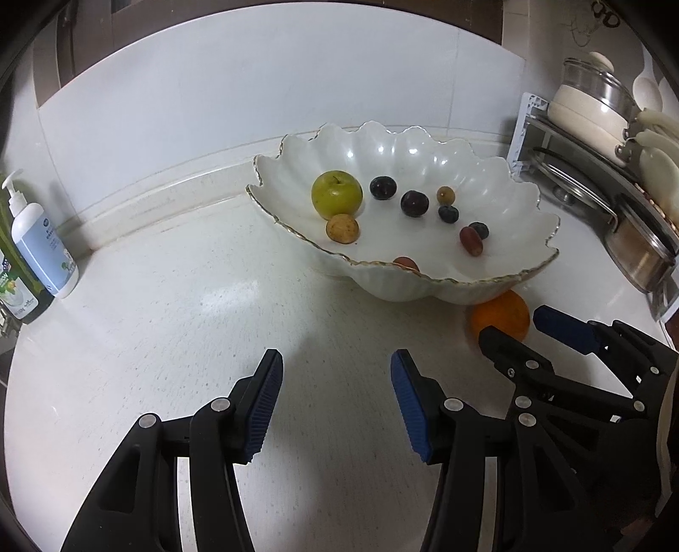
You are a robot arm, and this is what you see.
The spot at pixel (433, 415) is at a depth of 7.3 centimeters.
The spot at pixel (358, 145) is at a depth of 29.7 centimeters.
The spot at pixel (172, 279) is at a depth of 21.7 centimeters.
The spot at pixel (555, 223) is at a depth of 15.9 centimeters.
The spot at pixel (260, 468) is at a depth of 12.0 centimeters.
